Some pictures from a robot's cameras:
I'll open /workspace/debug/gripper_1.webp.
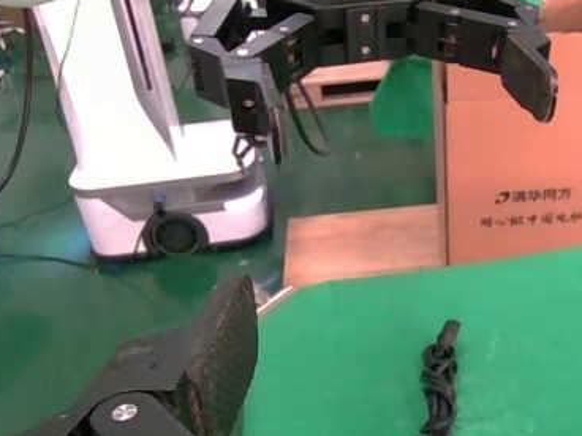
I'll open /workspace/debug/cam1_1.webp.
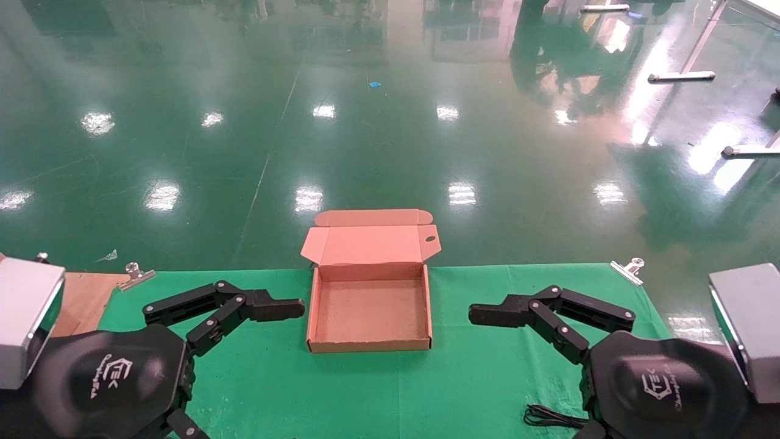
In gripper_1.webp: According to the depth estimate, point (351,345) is 0.86 metres from the camera.
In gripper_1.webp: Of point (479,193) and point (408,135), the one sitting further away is point (408,135).
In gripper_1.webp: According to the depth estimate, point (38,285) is 2.47 metres from the camera.
